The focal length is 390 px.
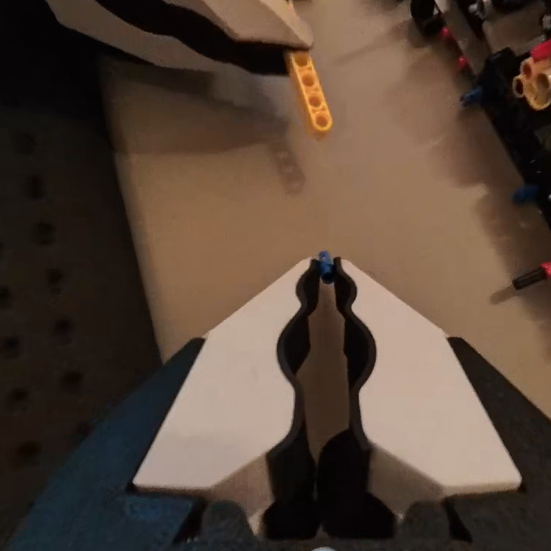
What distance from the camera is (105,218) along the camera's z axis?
0.607 ft

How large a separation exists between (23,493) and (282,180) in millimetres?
163

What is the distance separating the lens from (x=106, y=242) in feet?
0.595

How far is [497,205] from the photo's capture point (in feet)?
0.511

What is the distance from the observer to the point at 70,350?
0.169 meters

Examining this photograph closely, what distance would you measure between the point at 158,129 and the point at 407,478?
7.54 inches

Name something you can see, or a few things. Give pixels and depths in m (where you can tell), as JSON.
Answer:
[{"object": "small blue pin", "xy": [325, 264]}, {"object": "yellow beam", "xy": [312, 95], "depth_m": 0.148}]

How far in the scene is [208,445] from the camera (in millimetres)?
70

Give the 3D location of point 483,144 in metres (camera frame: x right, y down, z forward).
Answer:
(0.092, -0.056, 0.163)

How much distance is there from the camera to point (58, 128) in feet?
0.636

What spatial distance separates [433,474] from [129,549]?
0.154 ft

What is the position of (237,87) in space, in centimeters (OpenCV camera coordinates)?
(-1.5, -8.8, 19.8)

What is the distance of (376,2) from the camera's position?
18.9cm

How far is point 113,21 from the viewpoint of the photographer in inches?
6.58
